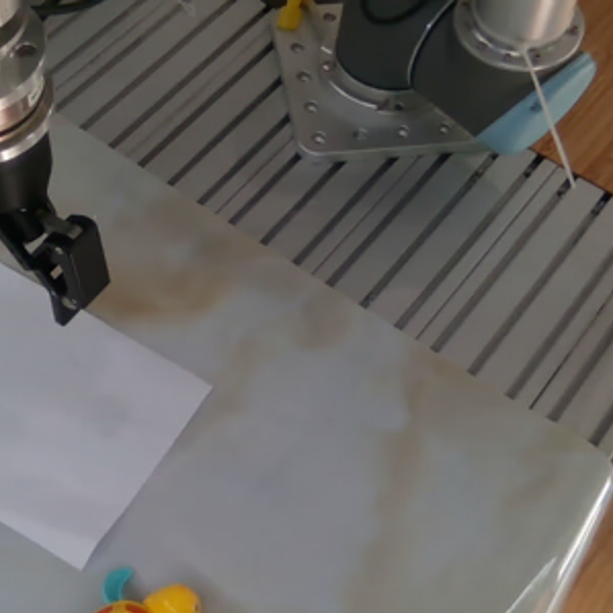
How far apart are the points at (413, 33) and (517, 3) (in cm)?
14.0
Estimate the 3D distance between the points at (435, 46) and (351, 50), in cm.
11.0
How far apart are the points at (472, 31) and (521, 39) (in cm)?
4.8
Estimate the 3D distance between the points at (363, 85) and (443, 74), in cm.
11.8
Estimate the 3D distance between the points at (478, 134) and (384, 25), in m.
0.141
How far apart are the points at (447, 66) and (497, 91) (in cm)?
5.8
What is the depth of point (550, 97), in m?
0.843
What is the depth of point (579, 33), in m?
0.830
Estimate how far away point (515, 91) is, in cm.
85.2
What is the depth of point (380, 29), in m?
0.930
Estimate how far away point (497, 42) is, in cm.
82.4
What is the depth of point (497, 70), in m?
0.839
